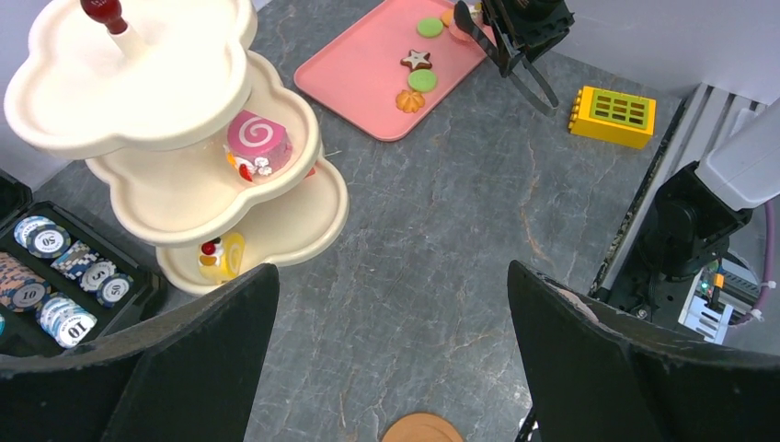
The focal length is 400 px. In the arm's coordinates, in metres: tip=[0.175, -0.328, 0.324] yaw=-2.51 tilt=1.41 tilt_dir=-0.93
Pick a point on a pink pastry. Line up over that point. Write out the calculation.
Pink pastry: at (258, 147)
Where the gripper would land: (412, 388)
Offset right in the picture ≈ -0.135 m
Offset up in the picture ≈ 0.193 m
Picture right, in the arm's axes = (cos(yaw), sin(yaw)) = (cos(-2.51), sin(-2.51)) = (-0.807, -0.590)
Picture up, in the arm's axes = (-sin(yaw), cos(yaw)) = (0.590, -0.807)
Move = offset right * picture right + offset up * picture up = -0.135 * (-0.807, -0.590) + 0.193 * (0.590, -0.807) = (0.223, -0.076) m
New position = tip + move = (0.175, -0.328) + (0.223, -0.076) = (0.398, -0.404) m
Length of the move = sqrt(0.223^2 + (-0.076)^2) = 0.236 m
Lined up before the move (within 0.02 m)? 0.236 >= 0.02, so no
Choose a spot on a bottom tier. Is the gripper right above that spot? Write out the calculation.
Bottom tier: at (291, 226)
Where the gripper would land: (412, 388)
Offset right in the picture ≈ -0.149 m
Offset up in the picture ≈ 0.194 m
Picture right, in the arm's axes = (cos(yaw), sin(yaw)) = (cos(-2.51), sin(-2.51)) = (-0.807, -0.590)
Picture up, in the arm's axes = (-sin(yaw), cos(yaw)) = (0.590, -0.807)
Move = offset right * picture right + offset up * picture up = -0.149 * (-0.807, -0.590) + 0.194 * (0.590, -0.807) = (0.235, -0.069) m
New position = tip + move = (0.175, -0.328) + (0.235, -0.069) = (0.410, -0.397) m
Length of the move = sqrt(0.235^2 + (-0.069)^2) = 0.245 m
Lined up (within 0.02 m)? 0.245 >= 0.02, so no
